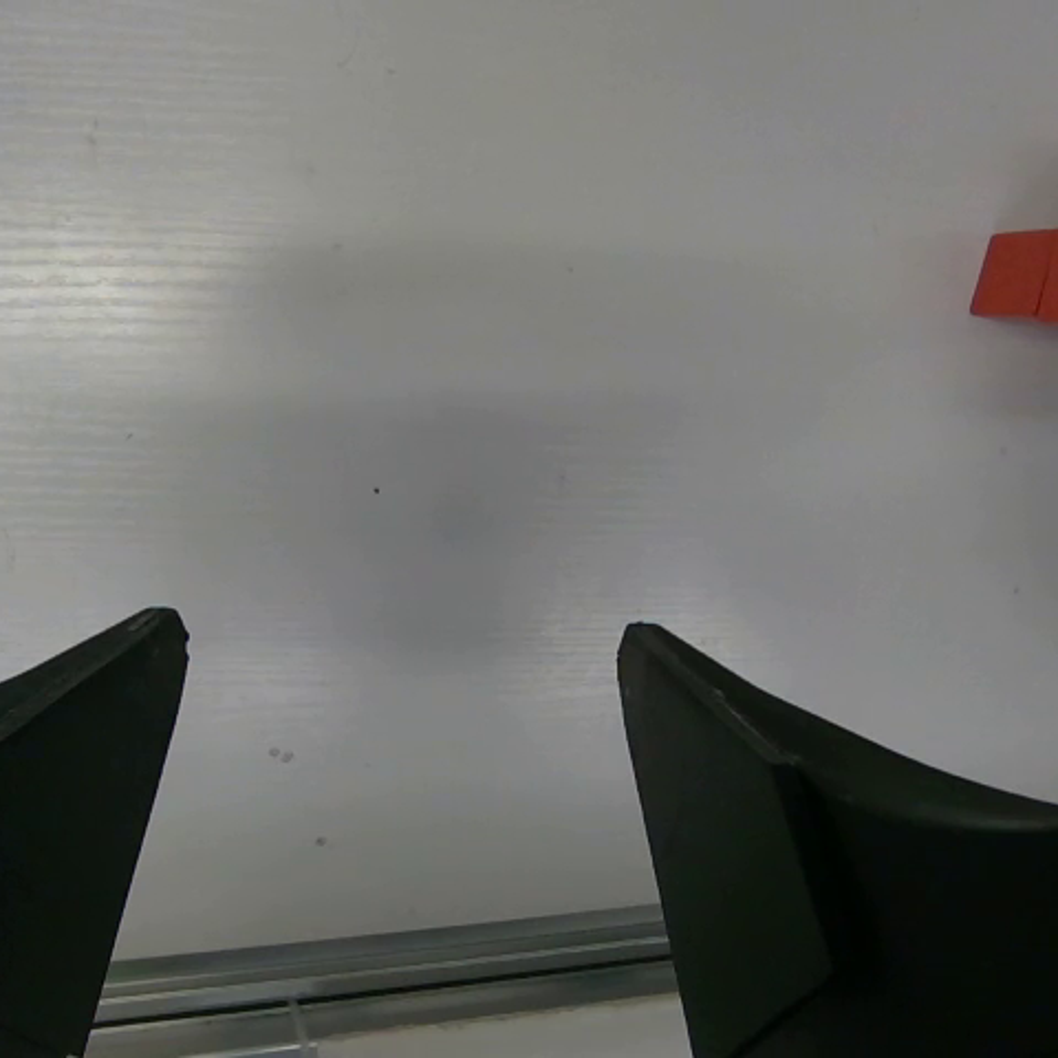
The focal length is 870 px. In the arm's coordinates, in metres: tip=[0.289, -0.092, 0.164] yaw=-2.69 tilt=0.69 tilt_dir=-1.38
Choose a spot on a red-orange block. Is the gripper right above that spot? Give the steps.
Red-orange block: pixel (1017, 254)
Where the gripper would land: (324, 489)
Error right in the picture ≈ 0.249 m
Error up in the picture ≈ 0.082 m
Picture right, in the arm's axes = (cos(yaw), sin(yaw)) = (cos(-2.69), sin(-2.69)) = (-0.900, -0.436)
Picture up, in the arm's axes = (-sin(yaw), cos(yaw)) = (0.436, -0.900)
Move = error right × picture right + error up × picture up = 0.249 × (-0.900, -0.436) + 0.082 × (0.436, -0.900) = (-0.188, -0.182) m
Target = tip + move = (0.289, -0.092) + (-0.188, -0.182) = (0.101, -0.274) m
Length of the move = √((-0.188)² + (-0.182)²) = 0.262 m
Lined up (within 0.02 m)? 0.262 ≥ 0.02, so no
